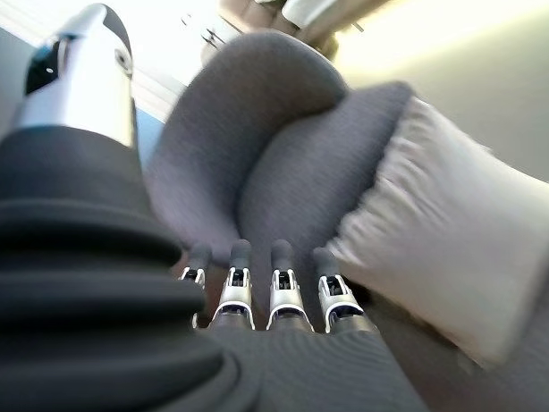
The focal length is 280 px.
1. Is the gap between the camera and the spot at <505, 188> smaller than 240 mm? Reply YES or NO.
NO
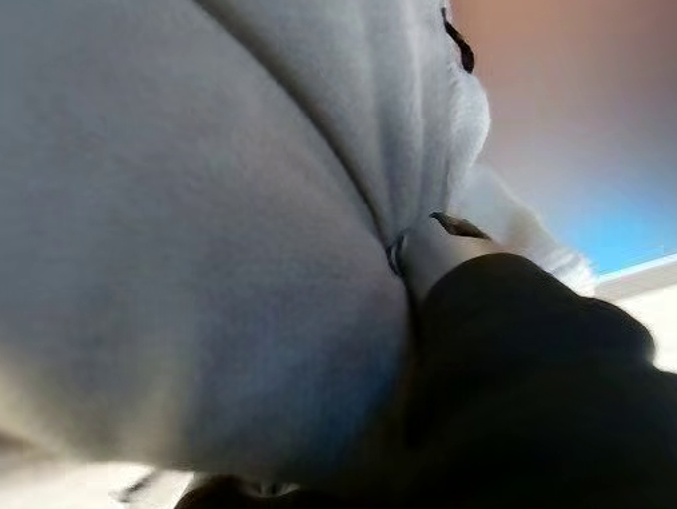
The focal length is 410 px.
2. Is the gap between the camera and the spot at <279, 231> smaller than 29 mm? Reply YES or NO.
NO
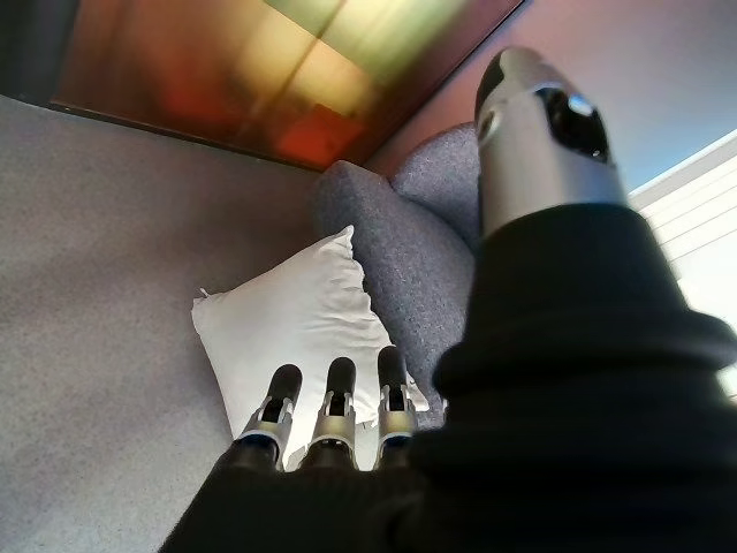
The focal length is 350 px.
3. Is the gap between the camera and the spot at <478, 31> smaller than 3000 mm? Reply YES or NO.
YES
